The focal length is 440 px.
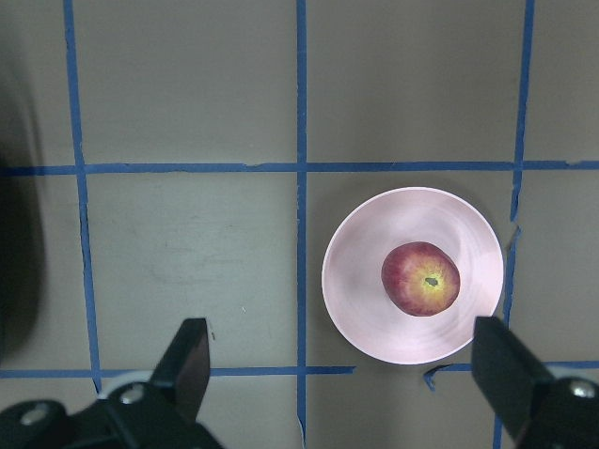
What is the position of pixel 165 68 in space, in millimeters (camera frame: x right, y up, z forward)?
(-140, 164, 462)

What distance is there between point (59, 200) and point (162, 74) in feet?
0.579

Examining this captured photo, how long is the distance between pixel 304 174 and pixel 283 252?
3.55 inches

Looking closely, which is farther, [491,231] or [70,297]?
[70,297]

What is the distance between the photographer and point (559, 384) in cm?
10.3

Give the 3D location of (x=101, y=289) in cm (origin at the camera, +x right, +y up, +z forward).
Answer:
(-22.3, -7.3, 49.8)

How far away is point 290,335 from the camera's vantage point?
20.05 inches

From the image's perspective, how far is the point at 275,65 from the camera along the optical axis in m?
0.463

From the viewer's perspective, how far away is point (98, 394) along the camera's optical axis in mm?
517

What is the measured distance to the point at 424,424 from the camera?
52.9 centimetres

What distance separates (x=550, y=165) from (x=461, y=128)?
0.111 metres

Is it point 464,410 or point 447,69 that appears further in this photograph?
point 464,410

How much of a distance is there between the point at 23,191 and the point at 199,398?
446 millimetres

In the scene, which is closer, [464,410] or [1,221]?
[1,221]

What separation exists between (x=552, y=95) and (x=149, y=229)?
463mm

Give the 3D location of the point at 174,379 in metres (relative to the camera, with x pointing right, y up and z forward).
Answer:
(-0.031, -0.038, 0.110)

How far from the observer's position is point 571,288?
505 mm

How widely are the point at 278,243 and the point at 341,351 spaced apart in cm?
14.8

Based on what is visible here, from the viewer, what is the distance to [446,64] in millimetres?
464

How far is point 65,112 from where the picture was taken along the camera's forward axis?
46.8cm

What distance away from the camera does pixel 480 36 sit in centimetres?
46.0
